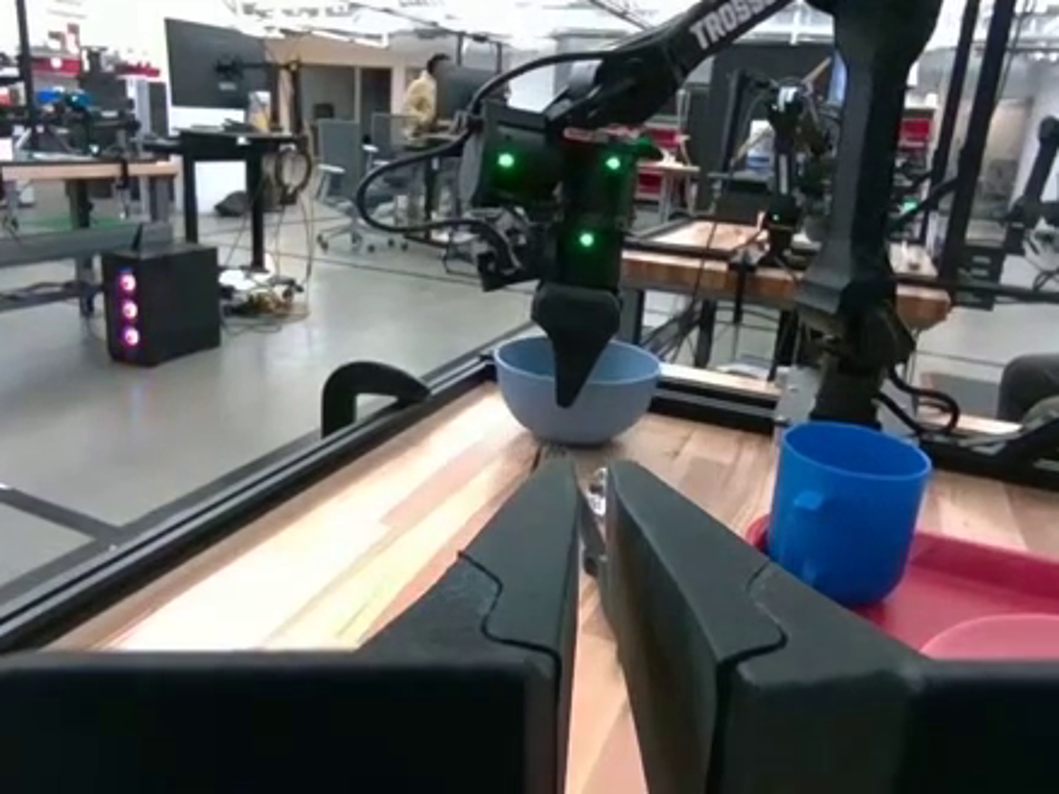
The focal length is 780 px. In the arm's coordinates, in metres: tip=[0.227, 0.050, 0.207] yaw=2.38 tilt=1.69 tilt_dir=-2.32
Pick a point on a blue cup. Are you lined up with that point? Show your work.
Blue cup: at (852, 481)
Where the gripper would land if it went straight down: below the image
Gap right in the image ≈ 0.183 m
Gap up in the image ≈ 0.315 m
Image right, in the arm's axes = (cos(yaw), sin(yaw)) = (cos(2.38), sin(2.38)) = (-0.724, 0.690)
Image up, in the arm's axes = (-sin(yaw), cos(yaw)) = (-0.690, -0.724)
Move = gap right × image right + gap up × image up = 0.183 × (-0.724, 0.690) + 0.315 × (-0.690, -0.724) = (-0.350, -0.102) m
Goal = tip + move = (0.227, 0.050) + (-0.350, -0.102) = (-0.123, -0.052) m
Distance to move = √((-0.350)² + (-0.102)²) = 0.365 m
Lined up (within 0.02 m)? 0.365 ≥ 0.02, so no
